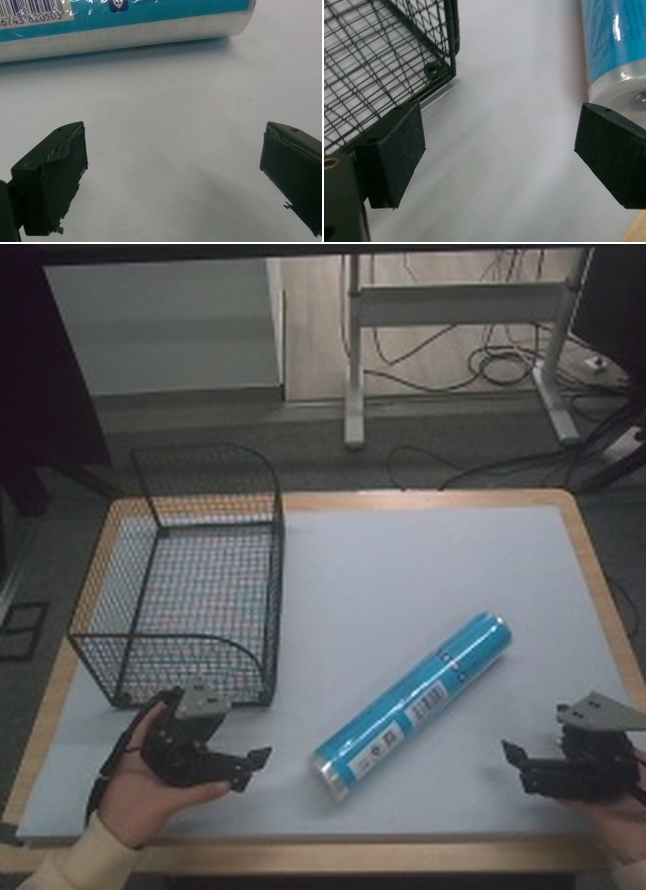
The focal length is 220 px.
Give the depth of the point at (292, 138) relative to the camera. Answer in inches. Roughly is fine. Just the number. 3
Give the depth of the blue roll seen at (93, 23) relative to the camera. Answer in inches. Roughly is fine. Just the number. 6
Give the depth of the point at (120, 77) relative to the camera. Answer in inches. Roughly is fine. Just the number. 6
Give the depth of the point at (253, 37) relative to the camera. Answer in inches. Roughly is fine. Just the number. 8
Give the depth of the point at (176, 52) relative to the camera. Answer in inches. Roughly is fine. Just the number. 7
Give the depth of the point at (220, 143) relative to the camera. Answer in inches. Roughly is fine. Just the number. 5
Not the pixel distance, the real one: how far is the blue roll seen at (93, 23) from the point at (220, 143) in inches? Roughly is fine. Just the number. 4
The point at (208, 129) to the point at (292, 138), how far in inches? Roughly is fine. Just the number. 3
